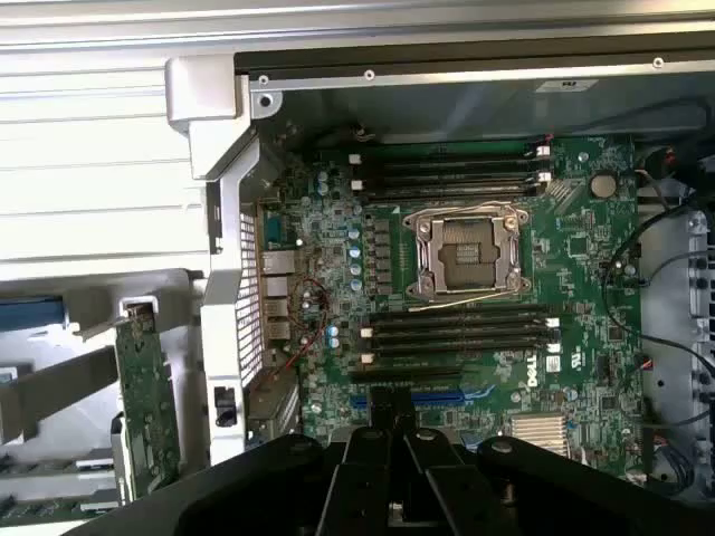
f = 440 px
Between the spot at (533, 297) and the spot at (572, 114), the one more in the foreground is the spot at (572, 114).
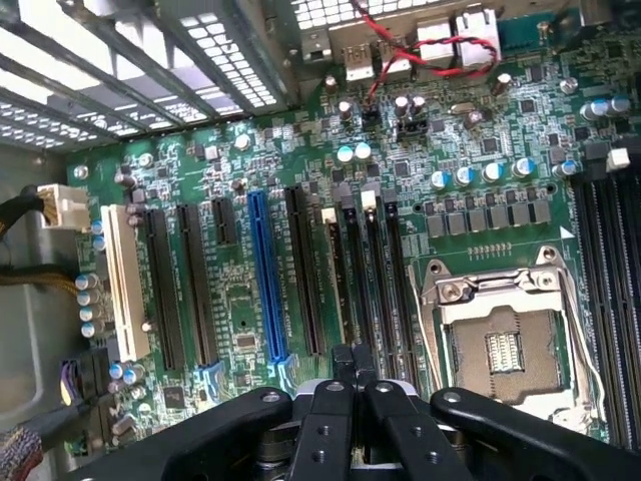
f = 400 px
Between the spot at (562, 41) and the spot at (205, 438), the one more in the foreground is the spot at (205, 438).
